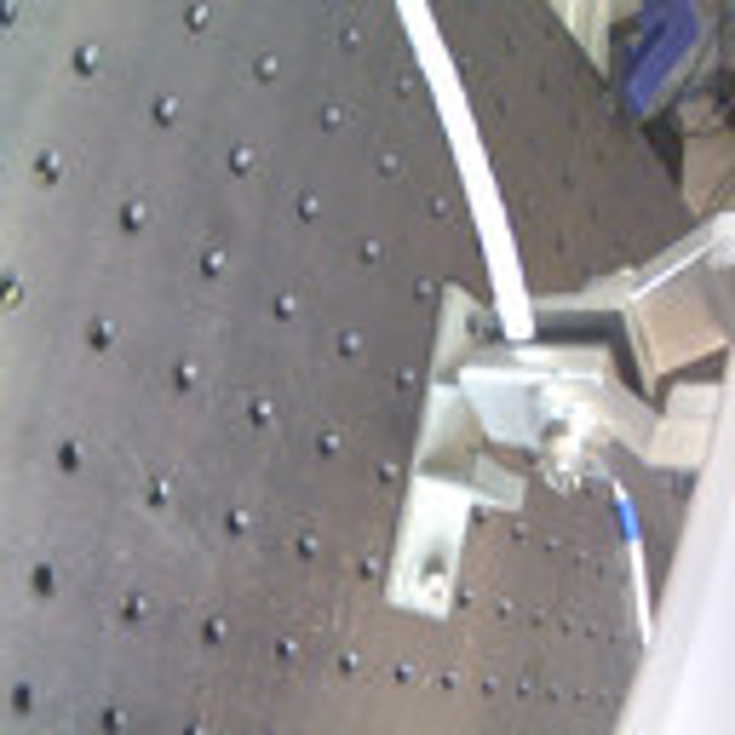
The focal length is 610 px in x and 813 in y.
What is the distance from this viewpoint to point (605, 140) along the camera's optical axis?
29.2 cm

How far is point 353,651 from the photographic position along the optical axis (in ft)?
0.634

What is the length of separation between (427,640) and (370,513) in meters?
0.046

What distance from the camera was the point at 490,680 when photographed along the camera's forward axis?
237 millimetres

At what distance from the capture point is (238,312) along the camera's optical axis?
0.170 meters

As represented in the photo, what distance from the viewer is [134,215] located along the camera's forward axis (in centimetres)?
15.5

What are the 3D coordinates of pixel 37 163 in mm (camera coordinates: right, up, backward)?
(-82, 40, -137)

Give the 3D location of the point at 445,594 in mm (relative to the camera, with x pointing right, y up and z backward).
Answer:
(29, -59, -212)

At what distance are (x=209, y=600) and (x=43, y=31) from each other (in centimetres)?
12.4

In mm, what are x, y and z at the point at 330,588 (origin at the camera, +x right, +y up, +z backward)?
(-11, -51, -188)

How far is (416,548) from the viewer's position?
0.674ft

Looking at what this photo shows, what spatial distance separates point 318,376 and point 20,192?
0.095 m

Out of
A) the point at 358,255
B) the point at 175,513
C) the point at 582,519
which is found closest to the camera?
the point at 175,513

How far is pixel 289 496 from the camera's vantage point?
0.589 feet

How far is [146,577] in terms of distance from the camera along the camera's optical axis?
15.3 cm

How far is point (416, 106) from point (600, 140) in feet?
0.421

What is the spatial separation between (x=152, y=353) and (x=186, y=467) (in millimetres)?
25

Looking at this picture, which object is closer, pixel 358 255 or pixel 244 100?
pixel 244 100

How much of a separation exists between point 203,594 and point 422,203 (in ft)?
0.403

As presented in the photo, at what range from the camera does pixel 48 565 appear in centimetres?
14.1

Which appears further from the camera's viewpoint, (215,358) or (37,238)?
(215,358)

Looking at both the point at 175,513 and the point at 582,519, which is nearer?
the point at 175,513

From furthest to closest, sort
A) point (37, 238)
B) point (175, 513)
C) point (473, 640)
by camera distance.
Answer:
point (473, 640) → point (175, 513) → point (37, 238)
